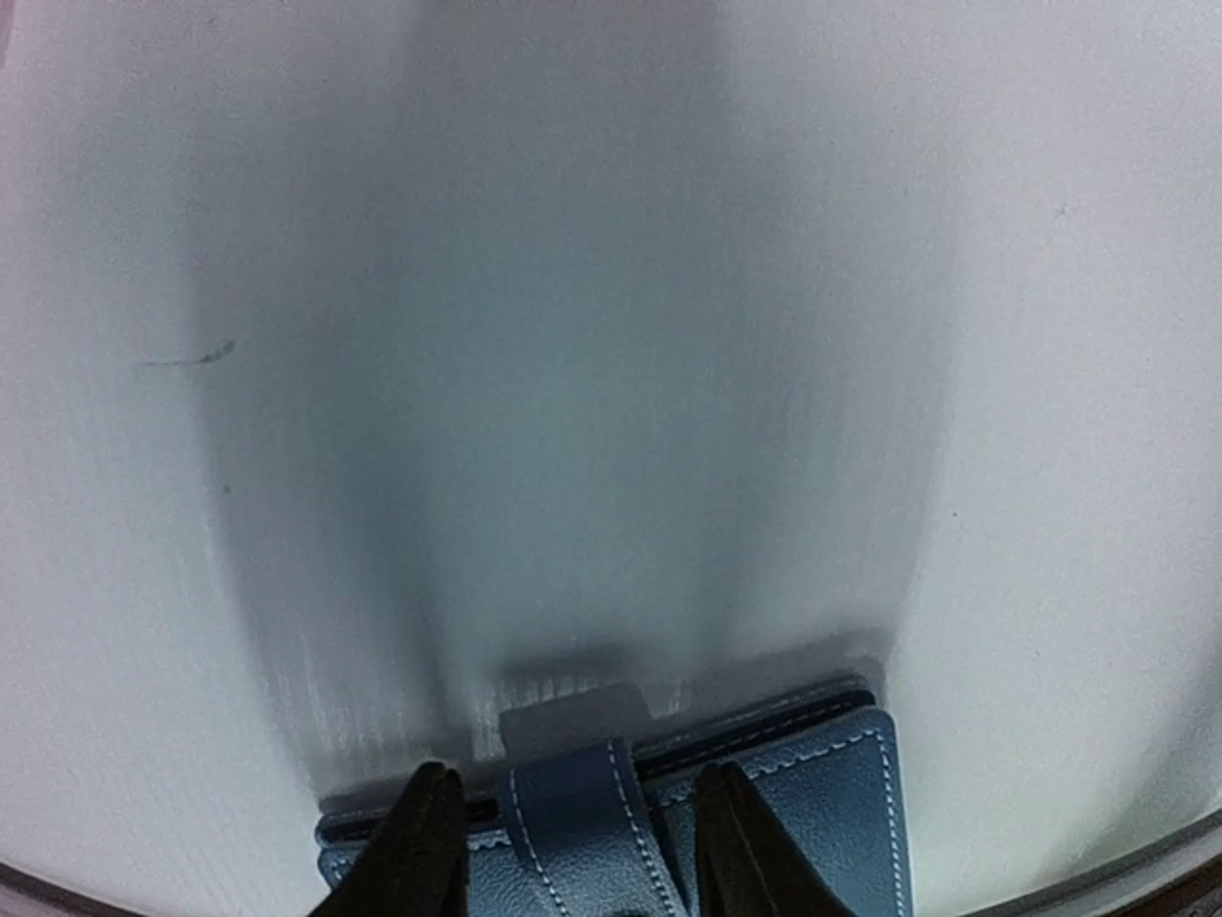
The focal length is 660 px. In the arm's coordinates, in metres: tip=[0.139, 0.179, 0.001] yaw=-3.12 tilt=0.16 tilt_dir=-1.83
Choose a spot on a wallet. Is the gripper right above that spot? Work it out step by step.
Wallet: at (821, 801)
Spot straight below the gripper: (611, 788)
Offset right in the picture: about 0.035 m
Offset up in the picture: about -0.005 m
Picture right, in the arm's axes = (cos(yaw), sin(yaw)) = (cos(-3.12), sin(-3.12)) = (-1.000, -0.022)
Picture up, in the arm's axes = (-sin(yaw), cos(yaw)) = (0.022, -1.000)
Move = offset right * picture right + offset up * picture up = 0.035 * (-1.000, -0.022) + (-0.005) * (0.022, -1.000) = (-0.035, 0.004) m
Goal = tip + move = (0.139, 0.179) + (-0.035, 0.004) = (0.104, 0.183) m
Length of the move = sqrt((-0.035)^2 + 0.004^2) = 0.035 m
Lined up (within 0.02 m)? 0.035 >= 0.02, so no
